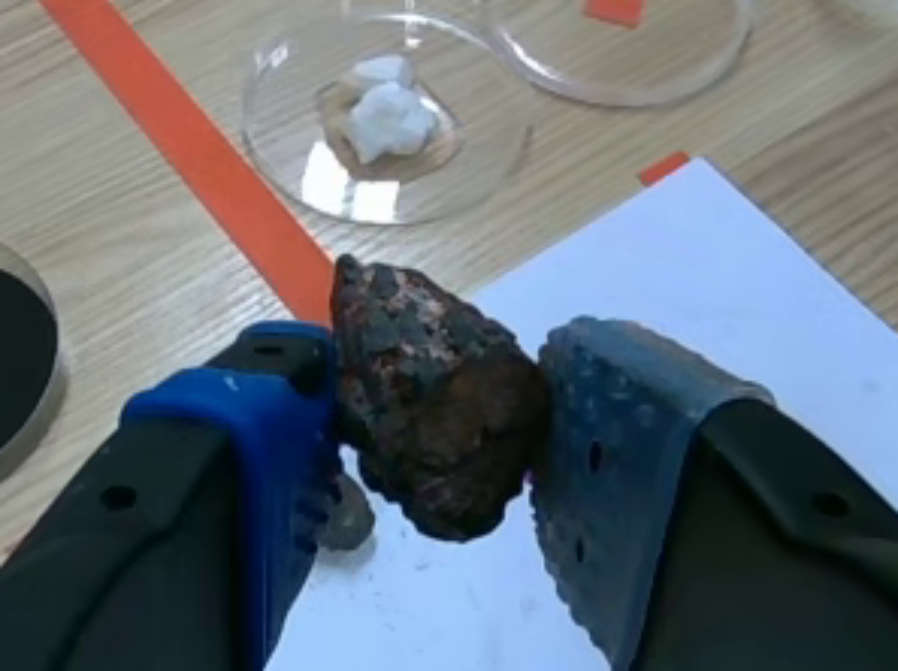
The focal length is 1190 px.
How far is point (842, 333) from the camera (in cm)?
33.8
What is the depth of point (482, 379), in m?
0.13
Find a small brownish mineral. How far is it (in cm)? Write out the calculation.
Pixel: (442, 400)
Endpoints: (339, 350), (527, 471)
Size in the image = √((527 - 339)² + (471 - 350)²) = 224 px
Actual size ≈ 2.5 cm
Depth = focal length · actual size / size in the image = 1190 · 2.5 / 224 = 13.3 cm
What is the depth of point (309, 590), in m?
0.30
